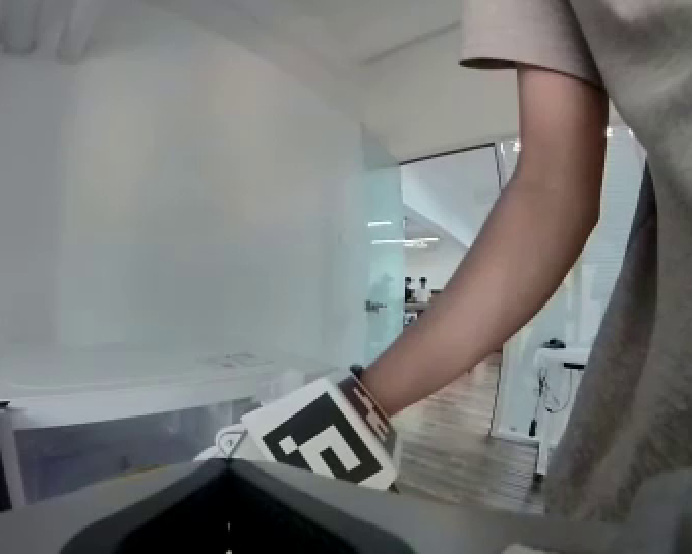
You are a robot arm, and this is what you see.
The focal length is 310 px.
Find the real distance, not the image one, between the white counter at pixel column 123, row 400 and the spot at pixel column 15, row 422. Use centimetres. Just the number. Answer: 10
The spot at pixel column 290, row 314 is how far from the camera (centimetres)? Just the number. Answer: 162
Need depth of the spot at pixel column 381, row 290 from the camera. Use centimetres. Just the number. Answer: 244
